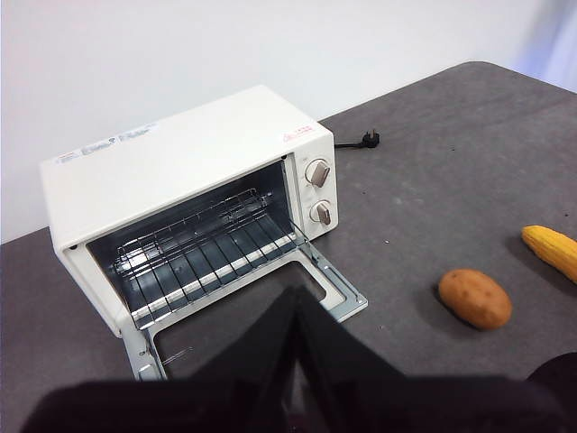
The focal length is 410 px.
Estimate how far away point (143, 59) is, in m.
0.720
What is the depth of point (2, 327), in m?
0.626
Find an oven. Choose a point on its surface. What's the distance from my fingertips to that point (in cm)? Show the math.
Where the fingertips would meet: pixel (299, 315), depth ≈ 12.3 cm
Oven: pixel (181, 193), depth ≈ 47.5 cm
Ahead = object depth − fingertip depth = 47.5 − 12.3 = 35.2 cm
Right of the fingertips ≈ -13.4 cm
Down from the fingertips ≈ -5.7 cm
Straight-line distance = √(ahead² + right² + down²) = √(35.2² + (-13.4)² + (-5.7)²) = 38.1 cm
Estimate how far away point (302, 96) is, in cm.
92.5
